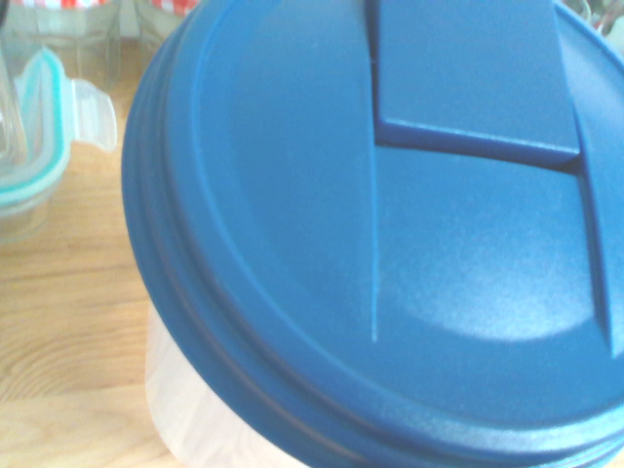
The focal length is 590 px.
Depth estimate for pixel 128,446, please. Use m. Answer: approx. 0.309 m
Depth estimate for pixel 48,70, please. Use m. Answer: approx. 0.348 m
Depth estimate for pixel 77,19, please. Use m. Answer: approx. 0.371 m
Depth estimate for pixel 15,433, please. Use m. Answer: approx. 0.299 m
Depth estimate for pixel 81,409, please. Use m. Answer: approx. 0.313 m
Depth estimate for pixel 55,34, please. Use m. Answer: approx. 0.374 m
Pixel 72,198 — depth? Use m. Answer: approx. 0.381 m
